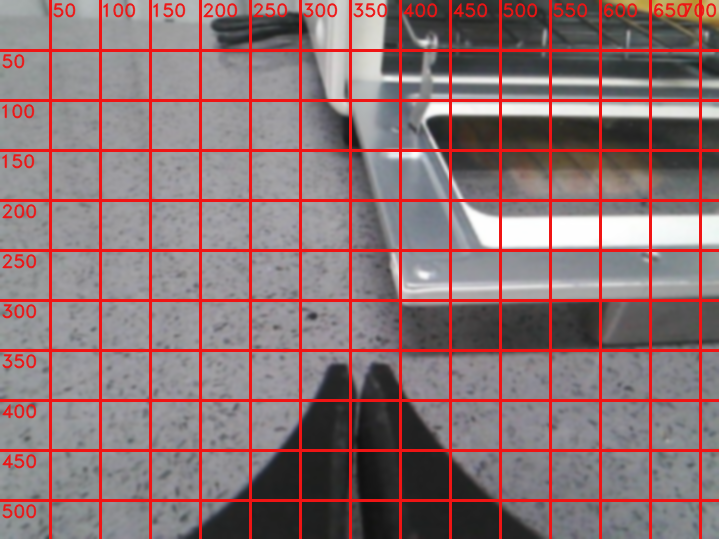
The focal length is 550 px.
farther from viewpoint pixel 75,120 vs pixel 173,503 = Pixel 75,120.
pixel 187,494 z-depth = 6 inches.
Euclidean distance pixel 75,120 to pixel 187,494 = 11 inches.
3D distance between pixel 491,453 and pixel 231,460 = 3 inches.
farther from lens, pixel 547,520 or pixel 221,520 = Pixel 547,520.
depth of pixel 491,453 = 6 inches.
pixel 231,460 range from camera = 6 inches.
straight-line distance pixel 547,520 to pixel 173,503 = 4 inches.
